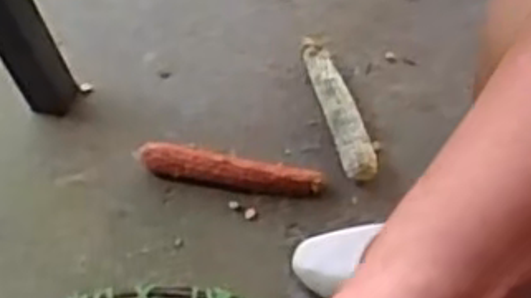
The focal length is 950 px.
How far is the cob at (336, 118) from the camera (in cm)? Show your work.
Opposite edges: (311, 38), (366, 182)
Real size: about 15.8 cm
Size in the image = sqrt((366 - 311)^2 + (182 - 38)^2) = 154 px
Distance = focal length * real size / size in the image = 950 * 15.8 / 154 = 97.5 cm
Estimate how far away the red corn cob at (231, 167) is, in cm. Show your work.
Opposite edges: (139, 154), (323, 187)
Real size: about 18.3 cm
Size in the image = sqrt((323 - 139)^2 + (187 - 154)^2) = 187 px
Distance = focal length * real size / size in the image = 950 * 18.3 / 187 = 93.0 cm
